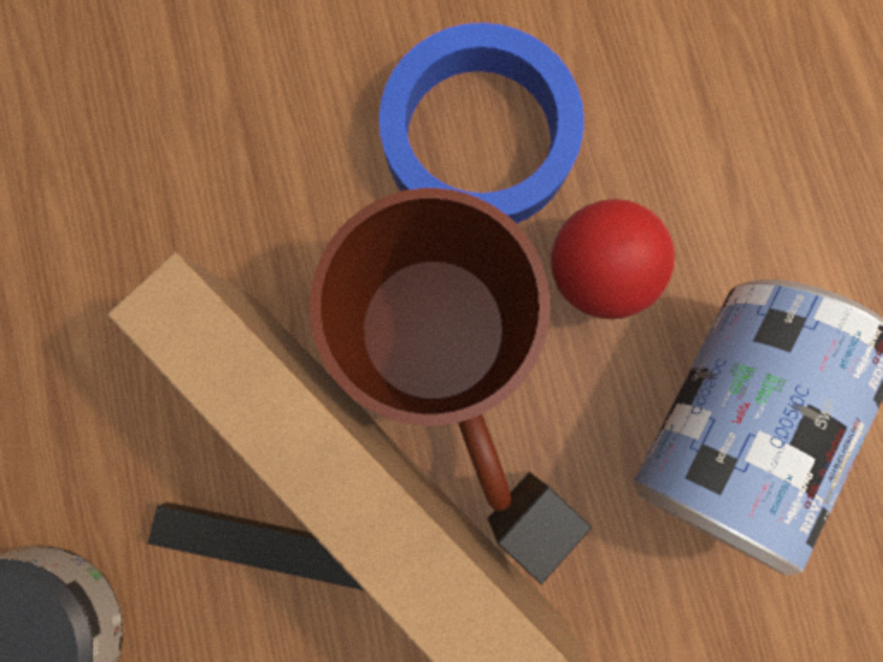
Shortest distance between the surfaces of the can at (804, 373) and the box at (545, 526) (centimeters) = 2.8 cm
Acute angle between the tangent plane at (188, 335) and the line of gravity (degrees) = 90 degrees
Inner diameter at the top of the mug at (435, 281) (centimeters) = 8.4 cm
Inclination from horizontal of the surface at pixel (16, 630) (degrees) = 0 degrees
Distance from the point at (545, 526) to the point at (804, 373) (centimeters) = 11.9 cm
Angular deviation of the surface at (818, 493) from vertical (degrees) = 63 degrees
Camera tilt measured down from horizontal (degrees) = 83 degrees
